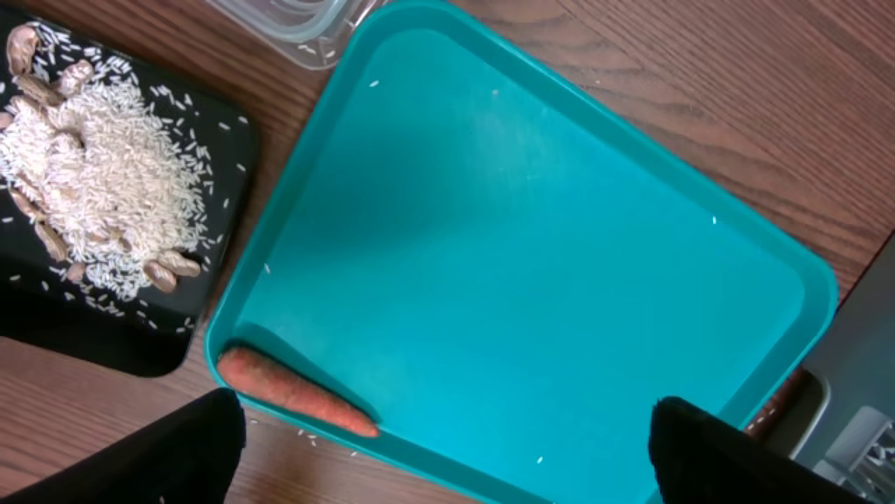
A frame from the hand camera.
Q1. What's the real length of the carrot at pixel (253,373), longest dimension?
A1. 5.1 inches

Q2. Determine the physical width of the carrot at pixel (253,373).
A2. 0.9 inches

